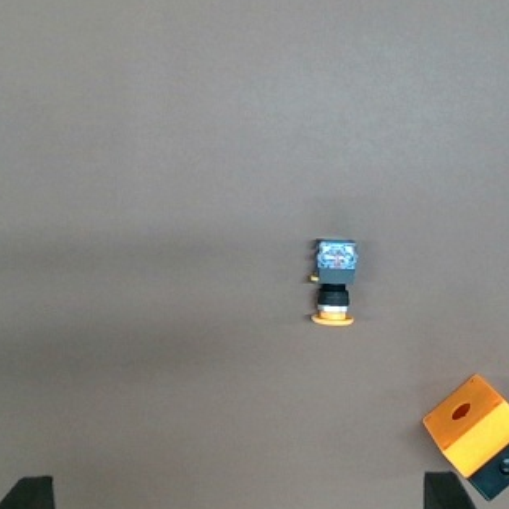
Operator: For my lab report, what is the width of the orange block (centimeters)? Roughly is fine.
Robot: 7cm
Operator: Along the viewing direction, how far away is the orange block (centimeters)? Roughly is fine.
Robot: 55cm
